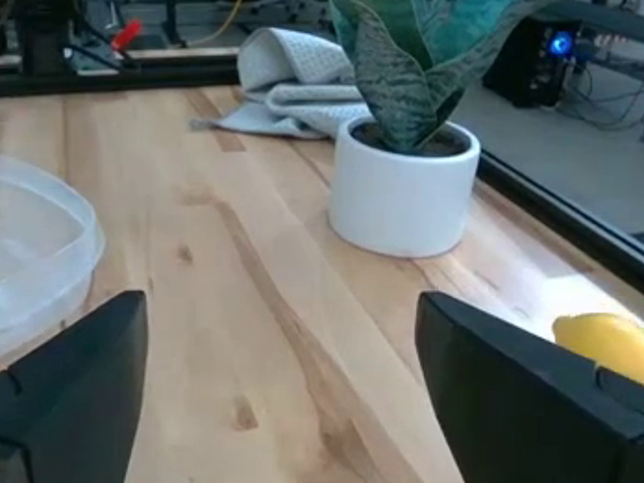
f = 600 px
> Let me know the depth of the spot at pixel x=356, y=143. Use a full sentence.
Seen from the camera, the spot at pixel x=356, y=143 lies at a depth of 16.1 inches.
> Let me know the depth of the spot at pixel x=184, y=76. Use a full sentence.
Seen from the camera, the spot at pixel x=184, y=76 lies at a depth of 28.3 inches.
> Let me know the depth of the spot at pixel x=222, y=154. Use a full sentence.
Seen from the camera, the spot at pixel x=222, y=154 lies at a depth of 21.7 inches.
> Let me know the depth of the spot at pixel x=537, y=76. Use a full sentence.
Seen from the camera, the spot at pixel x=537, y=76 lies at a depth of 128.5 inches.
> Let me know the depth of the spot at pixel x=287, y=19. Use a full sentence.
Seen from the camera, the spot at pixel x=287, y=19 lies at a depth of 184.6 inches.
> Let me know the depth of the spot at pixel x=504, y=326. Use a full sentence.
Seen from the camera, the spot at pixel x=504, y=326 lies at a depth of 3.7 inches.
